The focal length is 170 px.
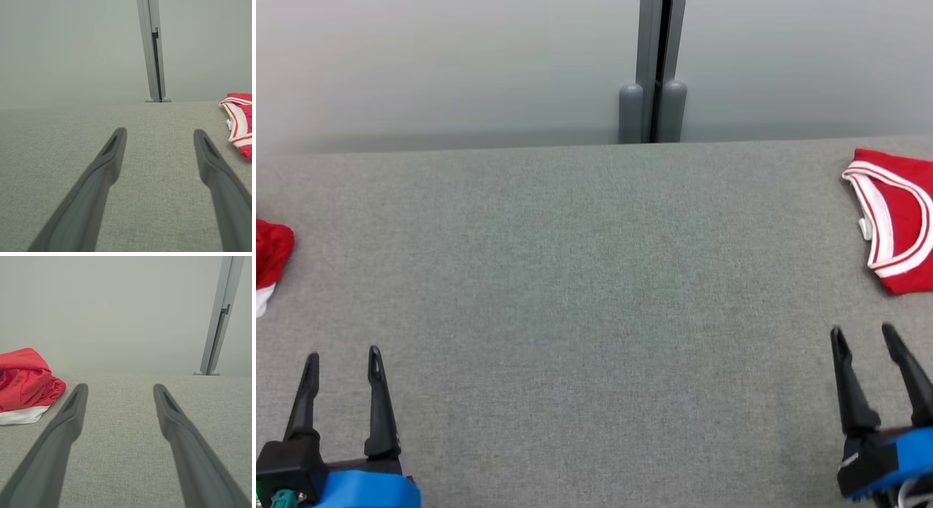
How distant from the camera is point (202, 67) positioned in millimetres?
580

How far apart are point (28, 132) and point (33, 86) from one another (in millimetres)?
570

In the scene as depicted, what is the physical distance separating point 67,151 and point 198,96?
0.540 metres

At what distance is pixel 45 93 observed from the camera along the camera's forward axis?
875 millimetres

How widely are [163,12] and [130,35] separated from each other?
0.437ft

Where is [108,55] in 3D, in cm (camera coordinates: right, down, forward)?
(-6.3, -26.8, 66.7)

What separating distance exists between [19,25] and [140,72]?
49.6cm

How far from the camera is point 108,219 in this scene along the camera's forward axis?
0.608ft

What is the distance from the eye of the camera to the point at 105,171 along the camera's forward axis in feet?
0.265

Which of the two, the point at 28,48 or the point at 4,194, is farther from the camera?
the point at 28,48

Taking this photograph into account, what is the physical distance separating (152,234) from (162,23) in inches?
23.60

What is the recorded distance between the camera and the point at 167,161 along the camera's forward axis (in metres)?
0.229

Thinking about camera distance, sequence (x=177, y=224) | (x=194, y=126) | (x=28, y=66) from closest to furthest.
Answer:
(x=177, y=224) → (x=194, y=126) → (x=28, y=66)

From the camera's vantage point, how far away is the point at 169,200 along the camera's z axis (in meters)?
0.183

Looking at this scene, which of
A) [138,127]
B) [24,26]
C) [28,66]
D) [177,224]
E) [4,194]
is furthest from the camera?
[28,66]

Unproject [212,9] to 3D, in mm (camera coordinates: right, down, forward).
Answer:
(263, -364, 475)

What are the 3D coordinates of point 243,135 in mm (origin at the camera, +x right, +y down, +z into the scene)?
(158, 14, 204)

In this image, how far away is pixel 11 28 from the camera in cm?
73.8

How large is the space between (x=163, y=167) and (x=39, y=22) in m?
0.734

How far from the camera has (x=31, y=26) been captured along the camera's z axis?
0.705 m

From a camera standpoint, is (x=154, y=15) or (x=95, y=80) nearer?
(x=154, y=15)

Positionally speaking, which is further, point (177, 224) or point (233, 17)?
point (233, 17)

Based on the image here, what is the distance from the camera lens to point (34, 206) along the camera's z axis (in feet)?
0.732
